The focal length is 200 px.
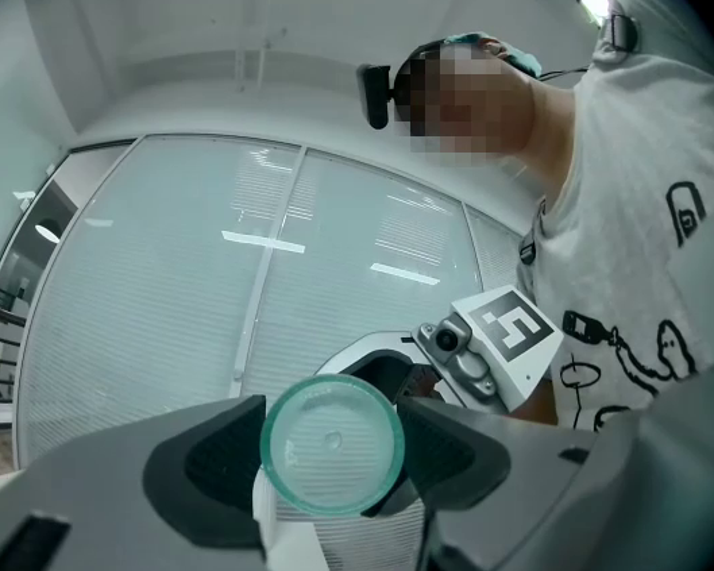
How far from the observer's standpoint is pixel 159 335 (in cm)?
45.6

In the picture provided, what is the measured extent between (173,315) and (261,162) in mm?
812

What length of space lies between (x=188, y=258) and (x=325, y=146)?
972 millimetres

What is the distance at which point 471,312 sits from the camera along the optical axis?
164 millimetres

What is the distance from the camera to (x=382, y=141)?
1309 millimetres

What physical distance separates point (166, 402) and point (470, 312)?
765 mm

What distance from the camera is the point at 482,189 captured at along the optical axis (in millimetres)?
1555

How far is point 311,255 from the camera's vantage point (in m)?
0.75

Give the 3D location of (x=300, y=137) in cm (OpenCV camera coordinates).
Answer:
(-31.5, -89.9, 105.3)

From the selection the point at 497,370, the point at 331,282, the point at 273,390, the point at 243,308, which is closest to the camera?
the point at 497,370

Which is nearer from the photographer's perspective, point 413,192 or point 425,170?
point 413,192

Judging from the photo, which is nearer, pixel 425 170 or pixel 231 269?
pixel 231 269

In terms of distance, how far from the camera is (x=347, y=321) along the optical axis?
698 mm

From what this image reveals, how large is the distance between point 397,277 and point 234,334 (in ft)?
2.15

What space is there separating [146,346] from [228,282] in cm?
35.1

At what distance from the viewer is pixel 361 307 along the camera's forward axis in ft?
2.42

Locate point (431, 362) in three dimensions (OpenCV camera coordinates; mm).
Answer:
(62, 62, 157)

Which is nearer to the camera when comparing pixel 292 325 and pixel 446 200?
pixel 292 325

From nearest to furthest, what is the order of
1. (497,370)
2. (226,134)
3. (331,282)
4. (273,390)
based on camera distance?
1. (497,370)
2. (273,390)
3. (331,282)
4. (226,134)

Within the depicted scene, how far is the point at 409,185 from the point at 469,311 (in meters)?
1.20

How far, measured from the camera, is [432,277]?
0.93 meters

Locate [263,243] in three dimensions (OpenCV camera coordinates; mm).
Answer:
(-344, -162, 706)

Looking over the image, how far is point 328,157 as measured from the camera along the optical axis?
103.6 centimetres
